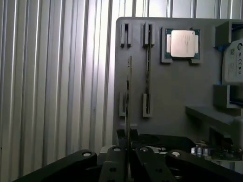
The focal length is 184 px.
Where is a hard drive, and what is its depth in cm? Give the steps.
Position in the image: (242, 63)
Opposite edges: (241, 38), (241, 82)
Size in pixels = 82 − 38 = 44 px
Real size ≈ 6.0 cm
Distance from the camera = focal length × real size / size in pixels = 184 × 6.0 / 44 = 25.1 cm
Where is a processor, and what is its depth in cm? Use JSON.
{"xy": [181, 43], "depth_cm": 28.3}
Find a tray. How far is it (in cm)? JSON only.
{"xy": [172, 88], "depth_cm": 29.6}
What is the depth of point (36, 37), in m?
0.311
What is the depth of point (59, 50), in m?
0.310
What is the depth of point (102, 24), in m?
0.308
